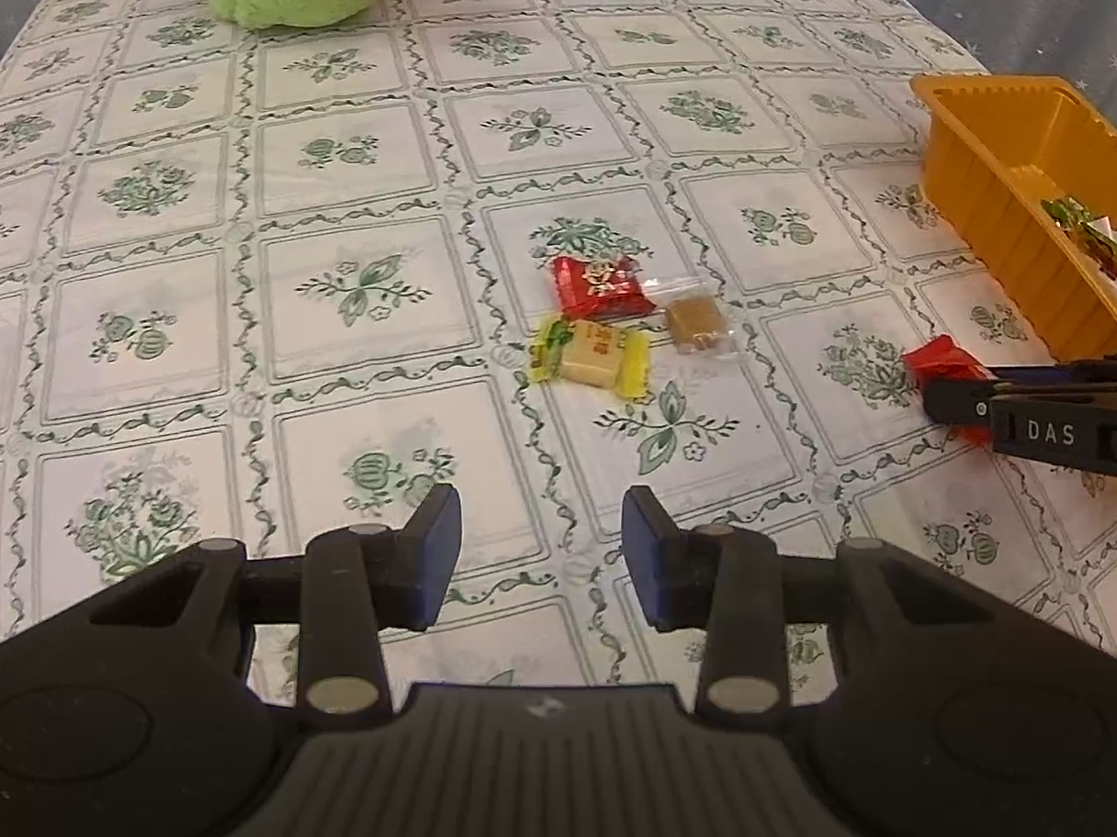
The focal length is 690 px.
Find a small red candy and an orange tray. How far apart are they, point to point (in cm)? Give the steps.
Small red candy: pixel (590, 288), depth ~ 27.7 cm
Orange tray: pixel (1013, 143), depth ~ 38.4 cm
Difference across the image ~ 33.0 cm
Depth difference = 38.4 - 27.7 = 10.7 cm
Total distance = sqrt(difference across the image**2 + depth difference**2) = sqrt(33.0**2 + 10.7**2) = 34.7 cm
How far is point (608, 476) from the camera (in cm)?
23.9
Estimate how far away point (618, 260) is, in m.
0.301
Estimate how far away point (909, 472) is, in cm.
25.0
